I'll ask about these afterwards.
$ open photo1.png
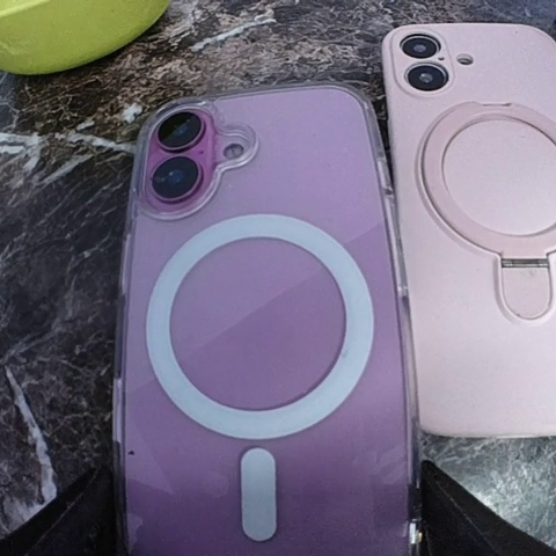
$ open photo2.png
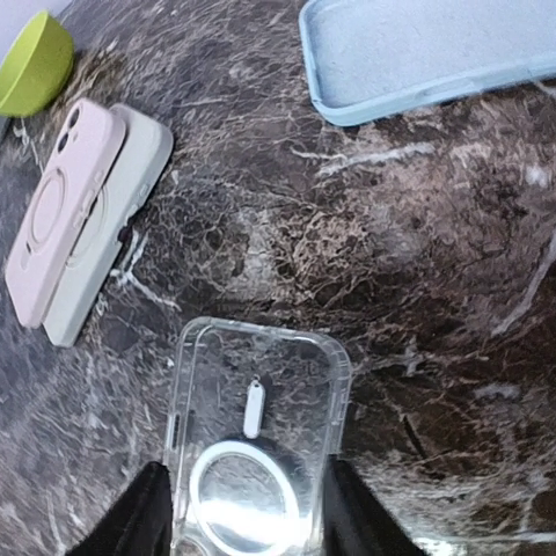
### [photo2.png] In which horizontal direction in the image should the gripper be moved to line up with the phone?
left

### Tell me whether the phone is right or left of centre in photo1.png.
right

